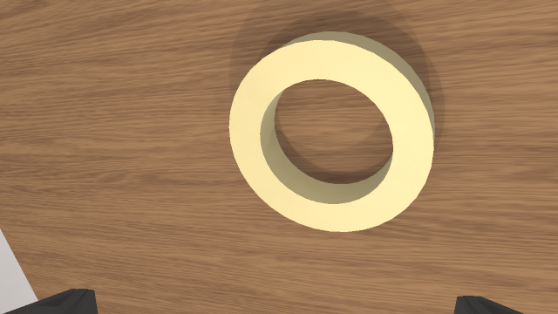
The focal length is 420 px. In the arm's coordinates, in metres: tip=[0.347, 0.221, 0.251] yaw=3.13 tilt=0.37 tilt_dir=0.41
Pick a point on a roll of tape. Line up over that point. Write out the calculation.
Roll of tape: at (362, 73)
Going straight down, the gripper lands at: (375, 94)
Error right in the image ≈ -0.006 m
Error up in the image ≈ 0.018 m
Image right, in the arm's axes = (cos(yaw), sin(yaw)) = (cos(3.13), sin(3.13)) = (-1.000, 0.012)
Image up, in the arm's axes = (-sin(yaw), cos(yaw)) = (-0.012, -1.000)
Move = error right × image right + error up × image up = -0.006 × (-1.000, 0.012) + 0.018 × (-0.012, -1.000) = (0.006, -0.018) m
Target = tip + move = (0.347, 0.221) + (0.006, -0.018) = (0.353, 0.203) m
Length of the move = √(0.006² + (-0.018)²) = 0.019 m
Lined up before moving (within 0.02 m)? 0.019 < 0.02, so yes
